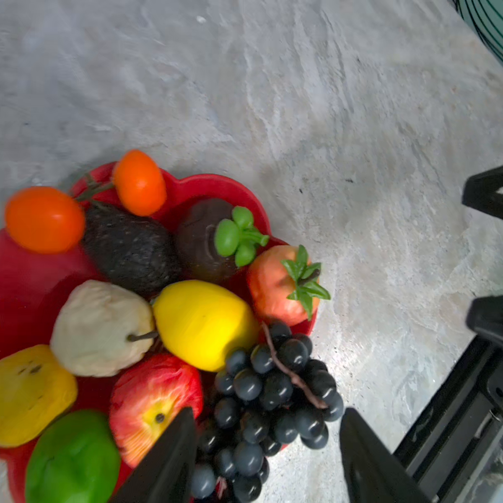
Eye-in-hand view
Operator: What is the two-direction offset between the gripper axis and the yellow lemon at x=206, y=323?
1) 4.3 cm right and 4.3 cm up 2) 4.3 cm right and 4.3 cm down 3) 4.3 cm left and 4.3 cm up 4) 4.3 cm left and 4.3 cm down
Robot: 4)
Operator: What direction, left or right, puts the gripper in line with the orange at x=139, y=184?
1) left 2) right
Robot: 1)
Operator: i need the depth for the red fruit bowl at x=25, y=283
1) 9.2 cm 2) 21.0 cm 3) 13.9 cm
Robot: 2)
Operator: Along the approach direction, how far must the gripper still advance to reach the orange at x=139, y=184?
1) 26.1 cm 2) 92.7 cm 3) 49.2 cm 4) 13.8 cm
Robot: 4)
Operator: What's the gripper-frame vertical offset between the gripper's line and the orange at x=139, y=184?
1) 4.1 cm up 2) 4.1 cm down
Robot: 1)
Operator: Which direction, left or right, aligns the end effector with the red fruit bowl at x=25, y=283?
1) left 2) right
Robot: 1)
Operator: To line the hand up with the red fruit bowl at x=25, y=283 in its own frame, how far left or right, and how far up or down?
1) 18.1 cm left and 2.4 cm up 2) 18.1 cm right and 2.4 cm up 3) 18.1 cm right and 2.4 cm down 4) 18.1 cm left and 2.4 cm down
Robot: 4)
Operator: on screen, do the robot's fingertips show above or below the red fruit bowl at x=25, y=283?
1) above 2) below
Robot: 2)
